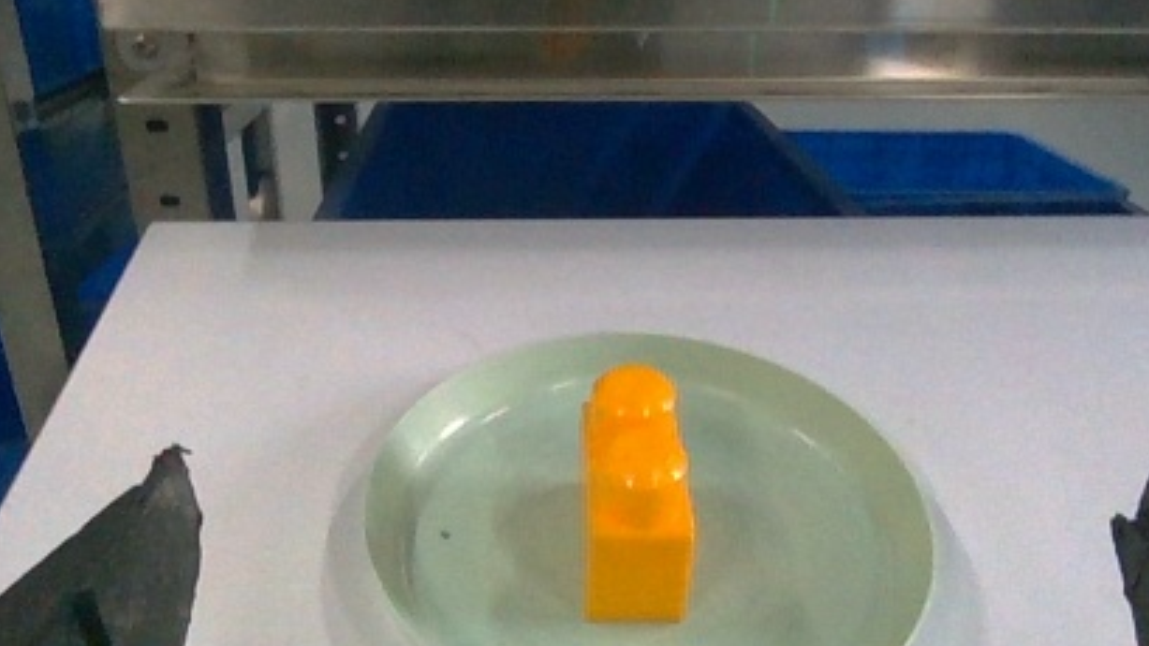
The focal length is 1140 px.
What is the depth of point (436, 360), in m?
0.47
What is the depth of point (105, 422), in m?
0.43
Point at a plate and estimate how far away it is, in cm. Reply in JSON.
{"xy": [813, 582], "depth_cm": 35.8}
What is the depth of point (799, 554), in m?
0.37
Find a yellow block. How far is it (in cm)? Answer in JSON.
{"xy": [636, 464], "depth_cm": 32.3}
